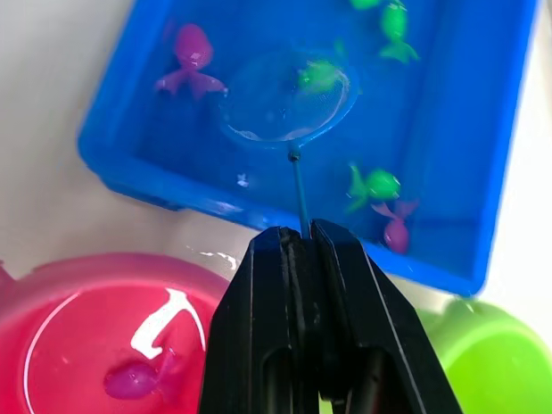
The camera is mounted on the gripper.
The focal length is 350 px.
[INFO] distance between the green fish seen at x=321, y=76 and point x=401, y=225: 10.7 cm
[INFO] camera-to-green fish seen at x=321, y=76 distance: 21.5 cm
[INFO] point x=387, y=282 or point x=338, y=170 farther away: point x=338, y=170
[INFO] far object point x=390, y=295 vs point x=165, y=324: point x=165, y=324
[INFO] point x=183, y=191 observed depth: 13.4 cm
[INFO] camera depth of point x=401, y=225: 22.4 cm
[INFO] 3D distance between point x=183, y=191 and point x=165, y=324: 8.3 cm
